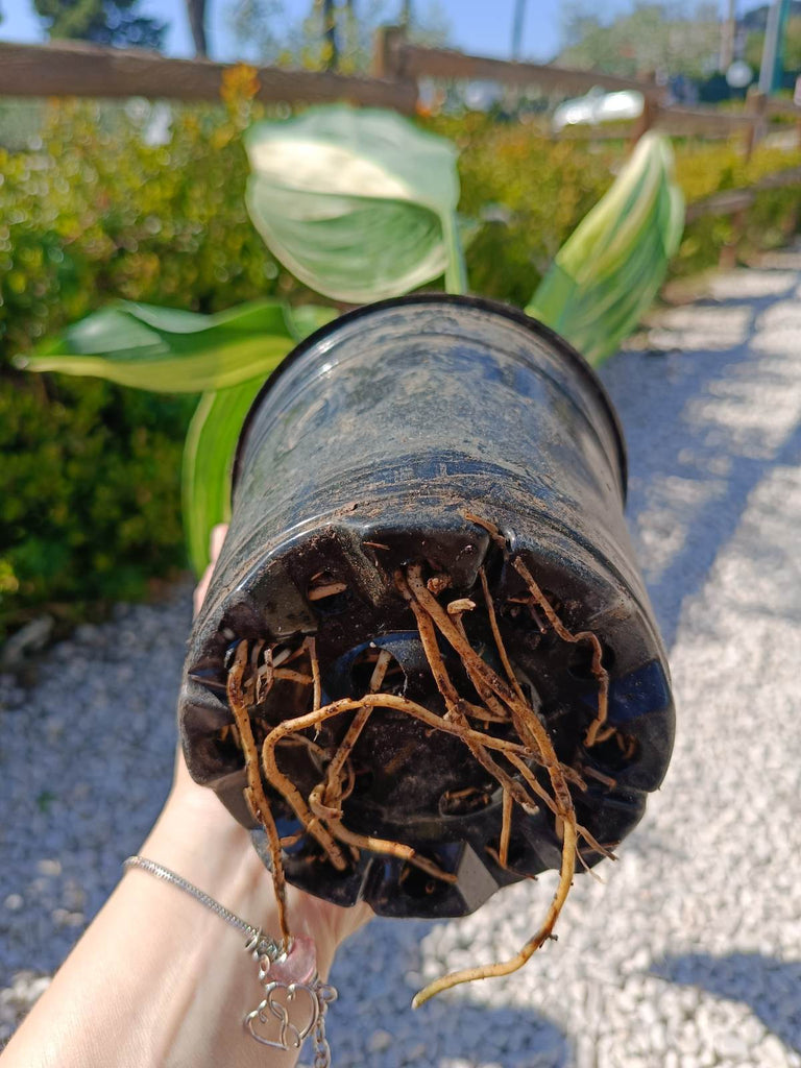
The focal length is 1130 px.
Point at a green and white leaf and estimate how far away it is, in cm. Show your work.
Location: (176, 345)
Edges: (18, 362), (335, 315)
Size in pixels = √((335 - 18)² + (362 - 315)²) = 320 px
True size ≈ 15.7 cm
Depth = focal length · true size / size in pixels = 1130 · 15.7 / 320 = 55.4 cm
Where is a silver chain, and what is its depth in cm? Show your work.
Location: (211, 903)
Edges: (129, 856), (281, 950)
Size in pixels = √((281 - 129)² + (950 - 856)²) = 179 px
True size ≈ 6.4 cm
Depth = focal length · true size / size in pixels = 1130 · 6.4 / 179 = 40.4 cm
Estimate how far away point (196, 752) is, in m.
0.31
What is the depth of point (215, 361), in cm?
56.7
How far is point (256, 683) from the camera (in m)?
0.29
